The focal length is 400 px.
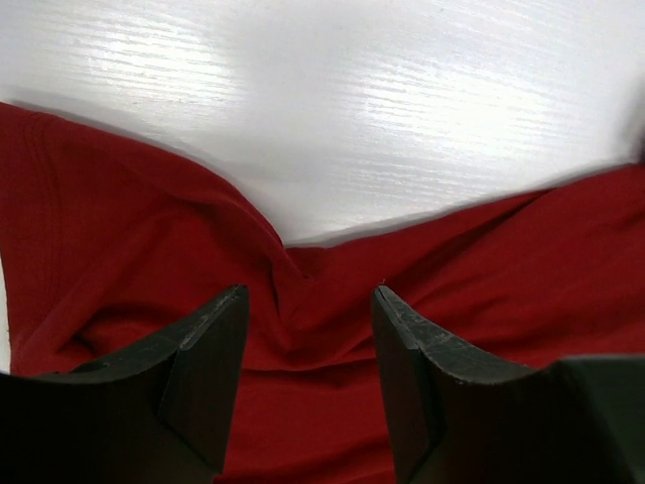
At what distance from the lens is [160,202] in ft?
0.611

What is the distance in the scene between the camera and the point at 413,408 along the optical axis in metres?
0.086

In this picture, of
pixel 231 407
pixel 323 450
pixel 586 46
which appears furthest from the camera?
pixel 323 450

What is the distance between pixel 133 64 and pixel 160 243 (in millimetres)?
81

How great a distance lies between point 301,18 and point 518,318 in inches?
8.08

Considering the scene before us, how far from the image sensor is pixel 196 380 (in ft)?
0.300

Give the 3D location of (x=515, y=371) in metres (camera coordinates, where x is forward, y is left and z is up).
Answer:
(0.067, -0.032, -0.021)

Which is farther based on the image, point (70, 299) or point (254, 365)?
point (254, 365)

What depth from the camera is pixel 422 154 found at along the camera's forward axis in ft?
0.642

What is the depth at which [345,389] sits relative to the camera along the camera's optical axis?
0.245 metres

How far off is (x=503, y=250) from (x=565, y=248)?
40 mm

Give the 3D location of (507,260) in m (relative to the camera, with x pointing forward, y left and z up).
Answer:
(0.224, -0.104, -0.007)

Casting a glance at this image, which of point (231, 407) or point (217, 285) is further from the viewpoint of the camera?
point (217, 285)

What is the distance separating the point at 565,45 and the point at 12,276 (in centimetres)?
28.8

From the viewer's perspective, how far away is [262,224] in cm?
19.6

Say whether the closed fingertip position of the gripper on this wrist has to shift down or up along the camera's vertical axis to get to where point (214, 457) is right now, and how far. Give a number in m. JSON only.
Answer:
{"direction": "down", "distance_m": 0.041}

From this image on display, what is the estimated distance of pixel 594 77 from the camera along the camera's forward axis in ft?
0.626

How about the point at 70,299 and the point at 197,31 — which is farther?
the point at 70,299

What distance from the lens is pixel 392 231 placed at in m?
0.210

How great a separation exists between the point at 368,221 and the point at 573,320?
0.154 metres

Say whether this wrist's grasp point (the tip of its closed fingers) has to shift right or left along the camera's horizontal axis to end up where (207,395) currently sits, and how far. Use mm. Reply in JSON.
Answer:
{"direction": "left", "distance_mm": 24}

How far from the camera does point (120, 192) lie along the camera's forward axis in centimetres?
18.2

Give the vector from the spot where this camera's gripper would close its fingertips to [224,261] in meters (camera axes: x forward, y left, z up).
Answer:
(0.053, 0.046, 0.009)

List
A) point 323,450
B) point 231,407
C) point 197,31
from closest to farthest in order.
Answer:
point 231,407, point 197,31, point 323,450

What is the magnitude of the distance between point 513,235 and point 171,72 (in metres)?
0.190

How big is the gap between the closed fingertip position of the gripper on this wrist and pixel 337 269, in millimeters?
63

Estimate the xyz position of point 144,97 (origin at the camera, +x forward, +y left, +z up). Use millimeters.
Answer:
(169, 78, 65)
